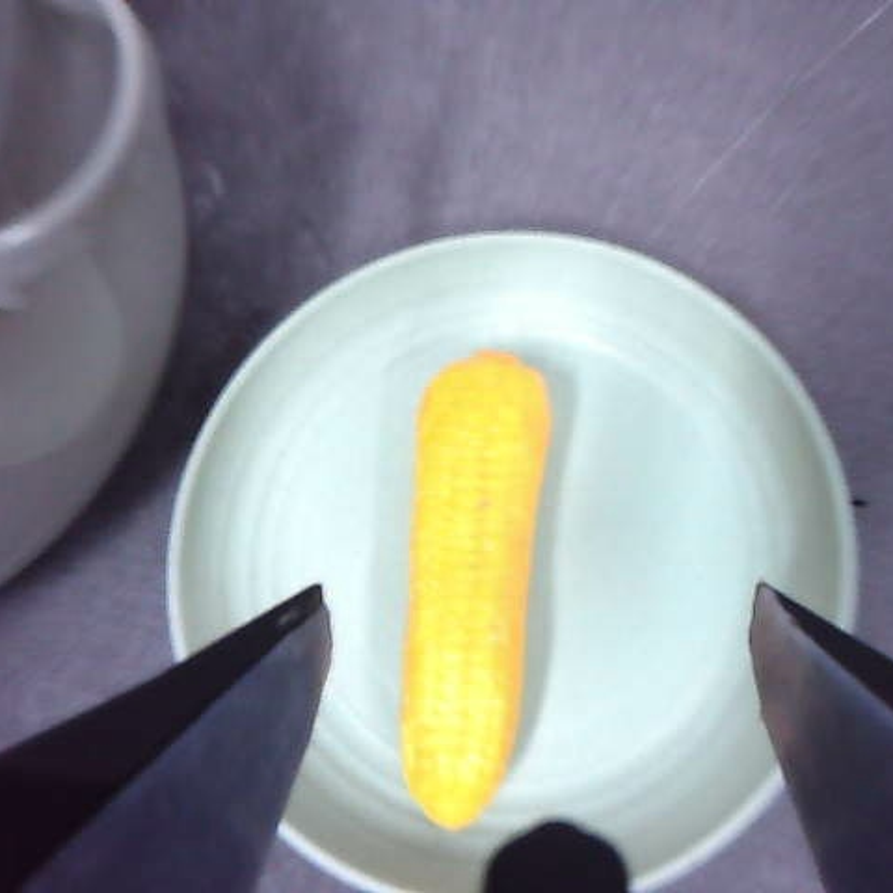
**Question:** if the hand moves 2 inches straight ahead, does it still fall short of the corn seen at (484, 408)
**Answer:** Yes.

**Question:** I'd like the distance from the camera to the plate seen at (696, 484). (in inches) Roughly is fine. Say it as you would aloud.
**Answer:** Eleven inches.

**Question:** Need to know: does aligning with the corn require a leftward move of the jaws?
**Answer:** Yes.

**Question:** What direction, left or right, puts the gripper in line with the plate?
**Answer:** Right.

